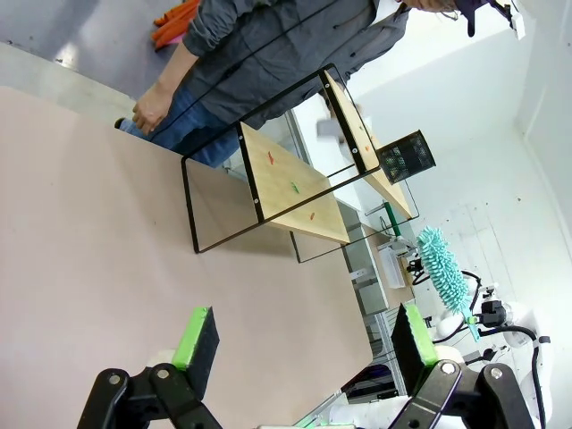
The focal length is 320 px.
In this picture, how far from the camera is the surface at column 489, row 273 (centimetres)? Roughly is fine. 332 centimetres.
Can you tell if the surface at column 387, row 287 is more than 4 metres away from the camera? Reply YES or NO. NO.
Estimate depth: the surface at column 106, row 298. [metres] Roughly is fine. 0.40 metres.
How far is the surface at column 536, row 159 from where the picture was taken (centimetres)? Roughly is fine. 321 centimetres.
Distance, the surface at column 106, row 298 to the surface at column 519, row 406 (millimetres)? 471 millimetres.
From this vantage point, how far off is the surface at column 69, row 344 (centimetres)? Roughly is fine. 32 centimetres.
